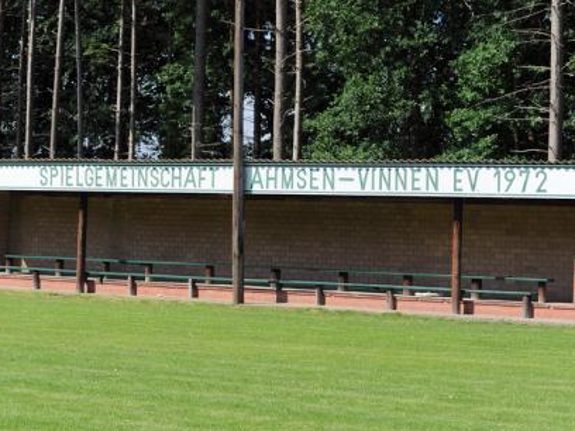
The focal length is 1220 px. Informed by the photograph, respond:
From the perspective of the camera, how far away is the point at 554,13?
101 ft

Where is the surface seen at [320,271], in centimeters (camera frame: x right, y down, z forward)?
(77, 129, 2814)

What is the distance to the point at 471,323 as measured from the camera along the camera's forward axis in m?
22.3

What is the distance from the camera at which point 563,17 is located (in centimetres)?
3208

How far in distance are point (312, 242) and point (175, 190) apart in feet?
11.8

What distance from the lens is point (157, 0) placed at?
47472 mm

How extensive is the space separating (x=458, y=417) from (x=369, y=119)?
26703 mm

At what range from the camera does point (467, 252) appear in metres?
27.2

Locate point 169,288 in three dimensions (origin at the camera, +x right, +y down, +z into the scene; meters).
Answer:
(-2.81, 1.73, 29.14)

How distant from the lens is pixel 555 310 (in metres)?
23.6

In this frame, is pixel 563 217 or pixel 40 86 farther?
pixel 40 86

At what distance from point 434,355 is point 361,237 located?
12937mm

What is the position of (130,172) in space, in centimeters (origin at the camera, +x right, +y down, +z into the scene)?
(-371, -101, 2882)

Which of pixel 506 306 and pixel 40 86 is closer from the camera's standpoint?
pixel 506 306

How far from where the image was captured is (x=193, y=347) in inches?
637

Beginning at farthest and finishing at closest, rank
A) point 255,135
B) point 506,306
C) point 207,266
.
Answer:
point 255,135
point 207,266
point 506,306

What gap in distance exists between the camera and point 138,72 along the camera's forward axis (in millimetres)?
50496

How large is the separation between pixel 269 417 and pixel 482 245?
17.4 metres

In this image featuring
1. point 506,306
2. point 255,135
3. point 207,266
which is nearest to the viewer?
point 506,306

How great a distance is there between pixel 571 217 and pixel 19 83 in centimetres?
2806

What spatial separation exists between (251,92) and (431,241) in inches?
735

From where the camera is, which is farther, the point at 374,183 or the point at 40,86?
the point at 40,86

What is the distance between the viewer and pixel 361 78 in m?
37.1
